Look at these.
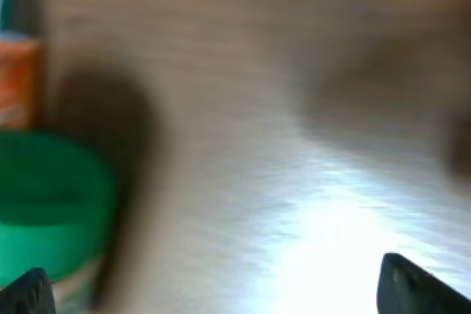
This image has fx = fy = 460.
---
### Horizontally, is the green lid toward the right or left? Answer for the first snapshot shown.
left

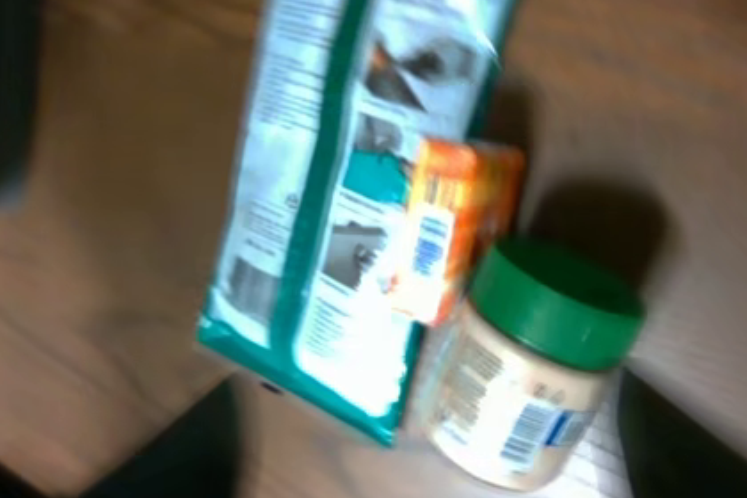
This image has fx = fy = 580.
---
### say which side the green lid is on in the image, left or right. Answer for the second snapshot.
right

